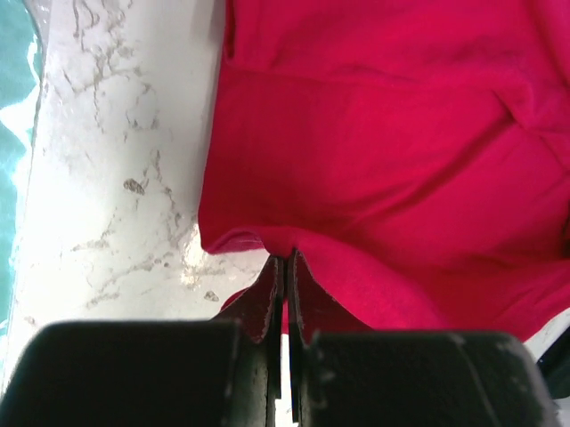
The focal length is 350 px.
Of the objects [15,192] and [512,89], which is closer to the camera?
[15,192]

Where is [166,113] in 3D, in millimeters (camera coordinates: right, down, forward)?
(-58, -48, 163)

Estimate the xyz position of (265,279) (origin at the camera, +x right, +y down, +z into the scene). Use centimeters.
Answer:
(-0.7, 2.0, 10.7)

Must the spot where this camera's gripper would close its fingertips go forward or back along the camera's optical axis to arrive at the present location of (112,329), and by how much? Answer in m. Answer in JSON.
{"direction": "back", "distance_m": 0.116}

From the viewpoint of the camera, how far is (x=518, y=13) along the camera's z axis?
21.7cm

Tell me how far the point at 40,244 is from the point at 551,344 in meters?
0.667

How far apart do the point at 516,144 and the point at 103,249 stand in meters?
0.302

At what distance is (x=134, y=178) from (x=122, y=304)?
0.075 meters

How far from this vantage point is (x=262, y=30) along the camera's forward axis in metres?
0.160

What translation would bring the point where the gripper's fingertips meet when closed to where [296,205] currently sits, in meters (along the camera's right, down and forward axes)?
(0.005, -0.024, 0.065)

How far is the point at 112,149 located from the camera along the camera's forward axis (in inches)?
6.28

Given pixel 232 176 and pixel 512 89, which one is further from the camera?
pixel 512 89

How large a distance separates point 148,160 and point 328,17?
0.370ft

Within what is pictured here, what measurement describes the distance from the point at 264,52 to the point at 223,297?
0.146 meters

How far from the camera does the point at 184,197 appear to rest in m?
0.184

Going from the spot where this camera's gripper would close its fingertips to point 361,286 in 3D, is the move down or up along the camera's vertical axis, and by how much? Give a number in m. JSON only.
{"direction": "down", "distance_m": 0.028}

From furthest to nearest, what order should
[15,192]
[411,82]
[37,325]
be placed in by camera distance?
[411,82] → [37,325] → [15,192]

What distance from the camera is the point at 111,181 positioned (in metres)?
0.165

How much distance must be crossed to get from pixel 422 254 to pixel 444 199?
0.048 m

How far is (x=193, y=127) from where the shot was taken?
0.171 m

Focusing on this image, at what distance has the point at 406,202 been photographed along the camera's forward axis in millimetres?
250

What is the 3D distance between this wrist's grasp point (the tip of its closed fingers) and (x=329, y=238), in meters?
0.069

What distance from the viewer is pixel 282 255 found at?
0.136 m

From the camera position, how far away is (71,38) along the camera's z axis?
0.447 feet

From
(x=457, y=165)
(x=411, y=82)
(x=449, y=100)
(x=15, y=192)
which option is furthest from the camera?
(x=457, y=165)

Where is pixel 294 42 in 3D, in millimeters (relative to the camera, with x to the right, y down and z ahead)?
(2, -84, 168)
